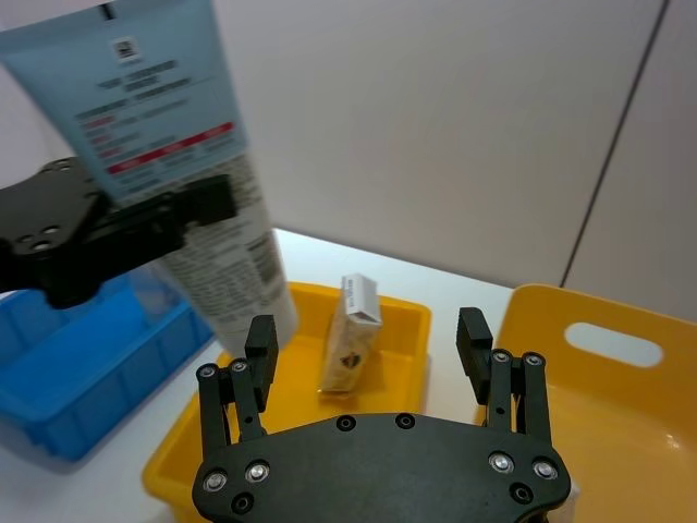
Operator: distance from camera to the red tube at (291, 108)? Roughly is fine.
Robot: not in this picture
Operator: Point (167, 424) vs point (154, 53), which is nearer the lens?
Robot: point (154, 53)
